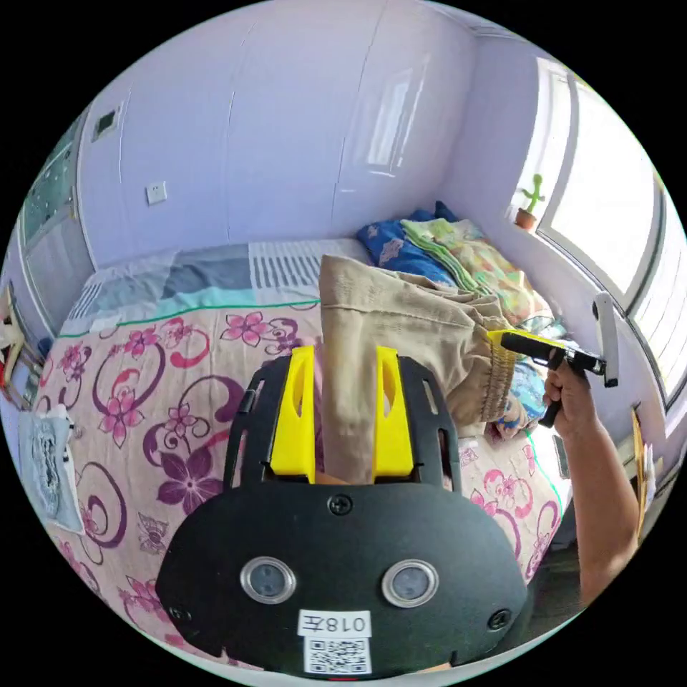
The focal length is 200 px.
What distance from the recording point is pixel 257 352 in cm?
54.1

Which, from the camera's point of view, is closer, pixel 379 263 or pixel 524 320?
pixel 524 320

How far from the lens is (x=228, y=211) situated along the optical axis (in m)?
0.886

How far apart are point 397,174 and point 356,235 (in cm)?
54.0

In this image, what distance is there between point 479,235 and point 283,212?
1.264 metres

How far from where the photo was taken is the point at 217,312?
0.603m

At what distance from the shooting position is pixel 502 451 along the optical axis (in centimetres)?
47.4

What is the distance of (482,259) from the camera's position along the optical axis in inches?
32.34

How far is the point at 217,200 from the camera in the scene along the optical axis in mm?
806

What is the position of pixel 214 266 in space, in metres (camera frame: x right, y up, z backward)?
(-0.629, 0.395, -0.796)

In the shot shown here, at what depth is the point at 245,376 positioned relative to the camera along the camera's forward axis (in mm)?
478

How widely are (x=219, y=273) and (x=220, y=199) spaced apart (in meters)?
0.519

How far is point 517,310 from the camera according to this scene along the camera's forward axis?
0.641 meters

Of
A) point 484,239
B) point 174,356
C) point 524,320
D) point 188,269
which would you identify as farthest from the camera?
point 484,239

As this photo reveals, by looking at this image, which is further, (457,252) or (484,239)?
(484,239)

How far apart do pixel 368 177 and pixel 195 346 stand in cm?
135.7

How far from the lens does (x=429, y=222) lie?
1050 millimetres

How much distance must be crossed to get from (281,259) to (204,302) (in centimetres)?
48.3

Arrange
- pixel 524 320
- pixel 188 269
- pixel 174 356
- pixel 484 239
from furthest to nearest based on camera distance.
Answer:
pixel 484 239 > pixel 188 269 > pixel 524 320 > pixel 174 356

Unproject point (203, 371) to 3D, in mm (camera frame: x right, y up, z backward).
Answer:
(-374, -58, -451)

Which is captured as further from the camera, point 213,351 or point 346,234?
point 346,234

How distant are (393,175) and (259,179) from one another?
2.863ft

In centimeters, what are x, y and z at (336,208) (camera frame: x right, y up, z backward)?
(-5.8, 91.5, -112.7)
